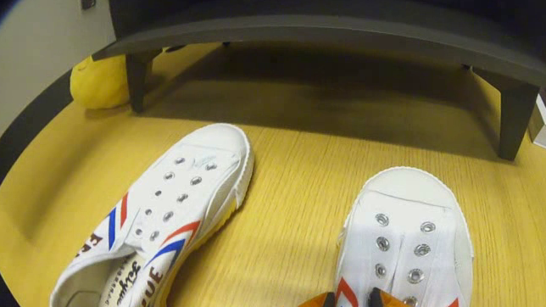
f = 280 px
* **depth to pixel (293, 281):** 15.9 centimetres
* **front-most of pixel (158, 175), pixel (288, 176):** pixel (158, 175)
* **3D dist pixel (300, 277) to pixel (158, 175):** 13.2 centimetres
* **distant one of pixel (526, 248), pixel (531, 92):** pixel (531, 92)
* **pixel (203, 262) depth estimate:** 17.8 centimetres
* **depth reading for pixel (300, 277):** 16.0 centimetres
* **real distance pixel (531, 92) to pixel (293, 281):** 27.3 centimetres
